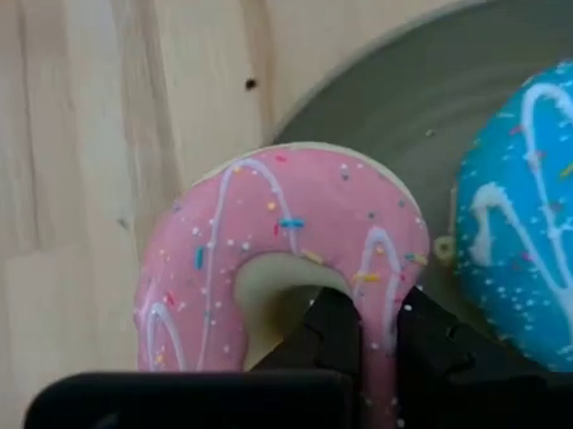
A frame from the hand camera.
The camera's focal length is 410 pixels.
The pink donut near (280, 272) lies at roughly 9 cm from the camera.
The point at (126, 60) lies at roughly 18 cm from the camera.
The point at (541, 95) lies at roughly 9 cm from the camera.
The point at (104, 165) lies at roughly 17 cm from the camera.
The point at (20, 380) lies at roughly 18 cm from the camera.
